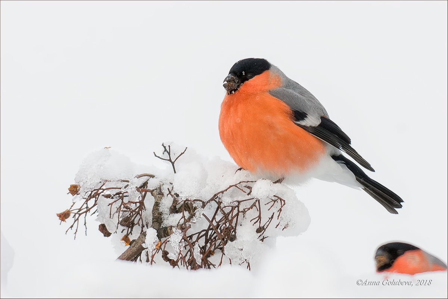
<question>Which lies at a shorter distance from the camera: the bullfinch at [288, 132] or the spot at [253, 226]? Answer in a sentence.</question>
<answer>Checking the bullfinch at [288, 132] against the spot at [253, 226], the one with less depth is the spot at [253, 226].</answer>
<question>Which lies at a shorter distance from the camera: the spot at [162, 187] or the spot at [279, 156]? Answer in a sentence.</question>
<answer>Checking the spot at [162, 187] against the spot at [279, 156], the one with less depth is the spot at [162, 187].</answer>
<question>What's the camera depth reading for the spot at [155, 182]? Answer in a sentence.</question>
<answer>Judging by eye, the spot at [155, 182] is 360 mm from the camera.</answer>
